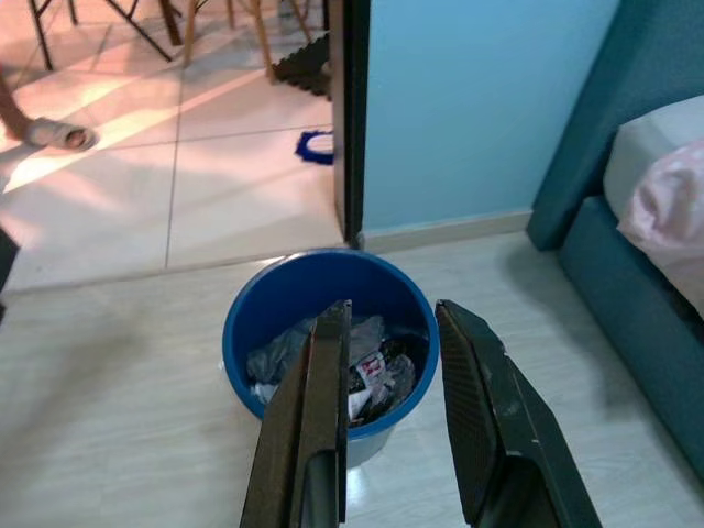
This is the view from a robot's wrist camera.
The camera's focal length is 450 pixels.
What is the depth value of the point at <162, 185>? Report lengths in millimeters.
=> Roughly 1184 millimeters from the viewpoint.
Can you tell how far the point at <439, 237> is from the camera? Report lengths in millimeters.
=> The camera is 1046 millimeters from the point at <439, 237>.
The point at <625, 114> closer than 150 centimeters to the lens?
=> yes
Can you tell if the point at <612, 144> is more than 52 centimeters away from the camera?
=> yes
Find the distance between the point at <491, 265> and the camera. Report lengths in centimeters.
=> Maybe 103.0 centimeters.
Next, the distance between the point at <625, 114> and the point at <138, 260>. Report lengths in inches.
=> Around 40.0 inches, point to point.
